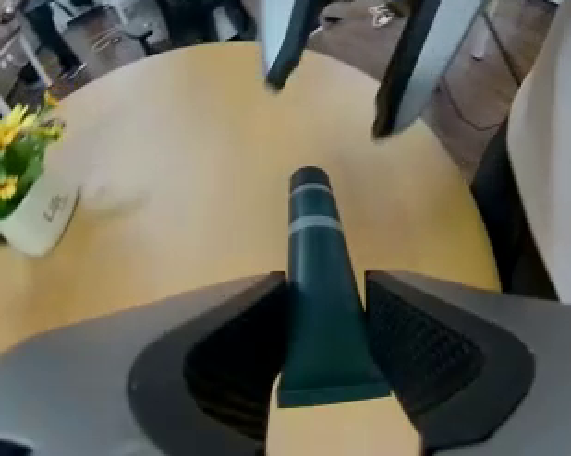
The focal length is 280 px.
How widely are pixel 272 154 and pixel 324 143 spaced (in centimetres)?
7.3

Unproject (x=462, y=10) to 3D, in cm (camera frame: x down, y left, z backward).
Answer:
(-9.0, -7.9, -8.1)

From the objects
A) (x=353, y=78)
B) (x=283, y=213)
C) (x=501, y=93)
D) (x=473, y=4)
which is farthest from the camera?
(x=501, y=93)

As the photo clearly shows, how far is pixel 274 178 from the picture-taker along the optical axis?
0.35m

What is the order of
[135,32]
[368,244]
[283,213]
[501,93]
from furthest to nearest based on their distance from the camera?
[501,93] → [135,32] → [283,213] → [368,244]

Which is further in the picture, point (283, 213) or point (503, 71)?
point (503, 71)

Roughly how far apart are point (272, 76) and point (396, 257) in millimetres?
228

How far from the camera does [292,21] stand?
9.9 cm

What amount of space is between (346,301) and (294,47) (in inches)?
4.29

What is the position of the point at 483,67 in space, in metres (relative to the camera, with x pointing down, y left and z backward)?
(-0.985, -1.332, -1.357)

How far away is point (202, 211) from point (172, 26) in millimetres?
1087

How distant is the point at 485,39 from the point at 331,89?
1814mm

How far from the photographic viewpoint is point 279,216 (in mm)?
329

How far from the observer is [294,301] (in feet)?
0.36

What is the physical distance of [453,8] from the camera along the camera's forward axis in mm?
81

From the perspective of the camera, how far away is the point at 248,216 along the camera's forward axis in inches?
13.29

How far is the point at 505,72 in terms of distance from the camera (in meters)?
1.29

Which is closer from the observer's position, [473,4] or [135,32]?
[473,4]

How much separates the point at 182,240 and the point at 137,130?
0.26 m

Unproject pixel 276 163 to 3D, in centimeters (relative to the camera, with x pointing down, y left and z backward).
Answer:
(-8.4, 1.3, -36.5)

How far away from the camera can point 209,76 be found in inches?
19.68

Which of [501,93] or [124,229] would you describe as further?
[501,93]

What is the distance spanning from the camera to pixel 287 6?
0.10 metres
